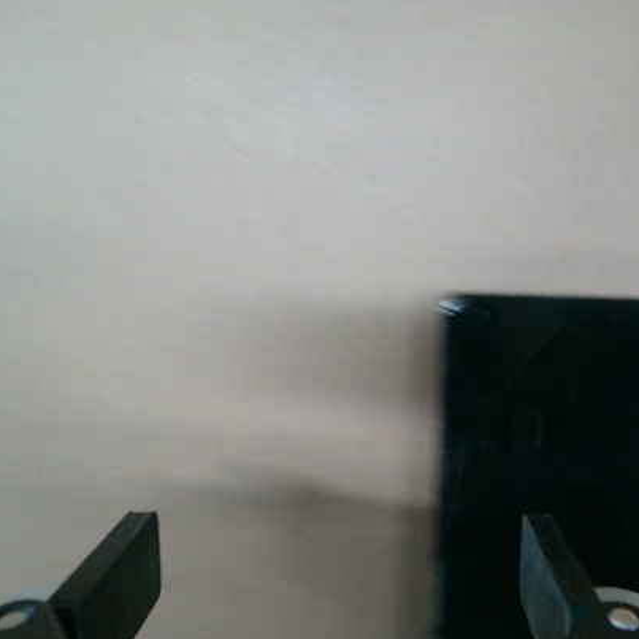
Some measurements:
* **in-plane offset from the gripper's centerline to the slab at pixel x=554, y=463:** 6.0 cm right / 1.3 cm up
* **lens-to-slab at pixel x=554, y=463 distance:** 17.5 cm
